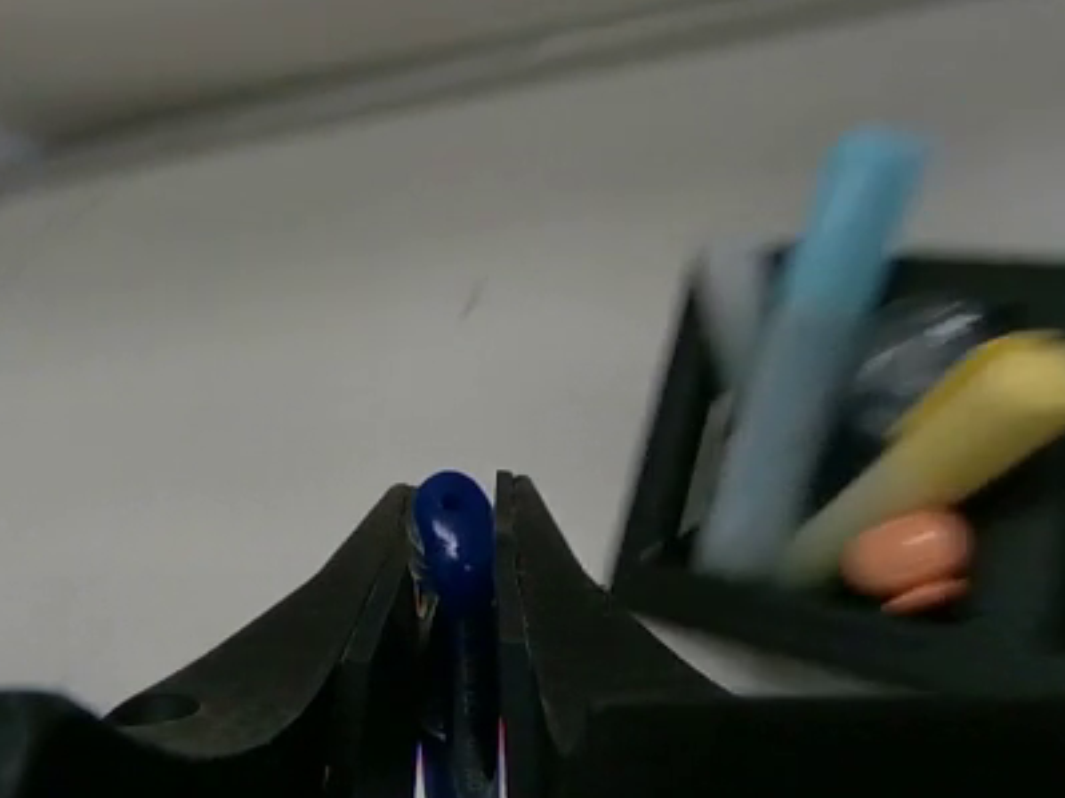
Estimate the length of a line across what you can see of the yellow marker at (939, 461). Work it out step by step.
Real span ≈ 2.1 cm
Edge pixels: (908, 416), (964, 498)
Apparent span = √((964 − 908)² + (498 − 416)²) = 99 px
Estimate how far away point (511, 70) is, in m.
0.549
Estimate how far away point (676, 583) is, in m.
0.261
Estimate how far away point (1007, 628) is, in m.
0.221
